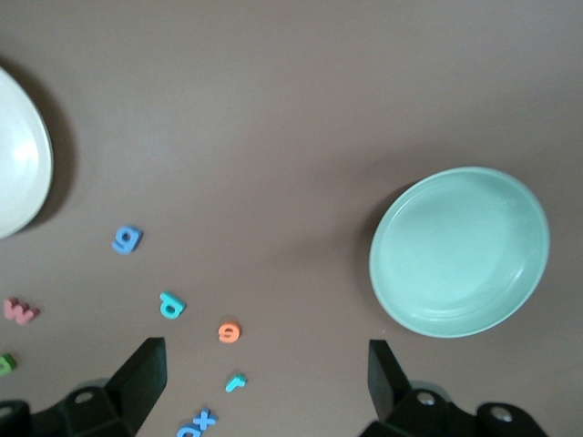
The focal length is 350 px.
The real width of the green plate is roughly 19.8 centimeters.
